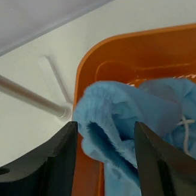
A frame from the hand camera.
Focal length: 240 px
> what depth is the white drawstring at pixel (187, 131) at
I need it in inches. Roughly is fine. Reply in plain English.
In camera coordinates, the white drawstring at pixel (187, 131) has a depth of 16 inches.
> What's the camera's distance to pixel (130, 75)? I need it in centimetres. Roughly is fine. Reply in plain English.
The camera is separated from pixel (130, 75) by 49 centimetres.
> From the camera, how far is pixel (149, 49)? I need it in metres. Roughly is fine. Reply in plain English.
Pixel (149, 49) has a depth from the camera of 0.41 metres.
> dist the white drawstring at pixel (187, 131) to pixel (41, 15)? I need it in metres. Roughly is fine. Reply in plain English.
The 3D distance between the white drawstring at pixel (187, 131) and pixel (41, 15) comes to 0.49 metres.
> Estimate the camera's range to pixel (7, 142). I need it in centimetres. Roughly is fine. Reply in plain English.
The estimated depth of pixel (7, 142) from the camera is 60 centimetres.
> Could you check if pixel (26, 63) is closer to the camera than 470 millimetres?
Nope.
